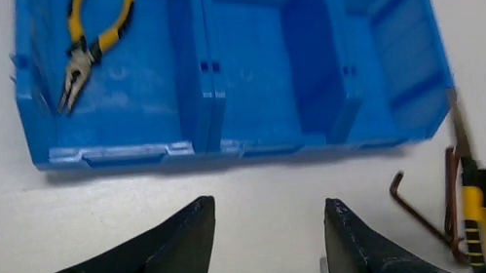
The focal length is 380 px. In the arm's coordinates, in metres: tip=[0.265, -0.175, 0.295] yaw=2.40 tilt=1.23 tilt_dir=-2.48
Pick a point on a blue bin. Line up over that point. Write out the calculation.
Blue bin: at (271, 43)
Going straight down, the gripper lands at: (164, 254)
Error right in the image ≈ 0.111 m
Error up in the image ≈ 0.277 m
Image right, in the arm's axes = (cos(yaw), sin(yaw)) = (cos(2.40), sin(2.40)) = (-0.737, 0.675)
Image up, in the arm's axes = (-sin(yaw), cos(yaw)) = (-0.675, -0.737)
Move = error right × image right + error up × image up = 0.111 × (-0.737, 0.675) + 0.277 × (-0.675, -0.737) = (-0.269, -0.129) m
New position = tip + move = (0.265, -0.175) + (-0.269, -0.129) = (-0.004, -0.304) m
Distance to move = √((-0.269)² + (-0.129)²) = 0.298 m
Lined up to begin with (within 0.02 m)? 0.298 ≥ 0.02, so no
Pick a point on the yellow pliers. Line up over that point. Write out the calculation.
Yellow pliers: at (85, 57)
Going straight down, the gripper lands at: (164, 254)
Error right in the image ≈ -0.102 m
Error up in the image ≈ 0.198 m
Image right, in the arm's axes = (cos(yaw), sin(yaw)) = (cos(2.40), sin(2.40)) = (-0.737, 0.675)
Image up, in the arm's axes = (-sin(yaw), cos(yaw)) = (-0.675, -0.737)
Move = error right × image right + error up × image up = -0.102 × (-0.737, 0.675) + 0.198 × (-0.675, -0.737) = (-0.058, -0.215) m
New position = tip + move = (0.265, -0.175) + (-0.058, -0.215) = (0.207, -0.390) m
Distance to move = √((-0.058)² + (-0.215)²) = 0.223 m
Lined up to begin with (within 0.02 m)? 0.223 ≥ 0.02, so no
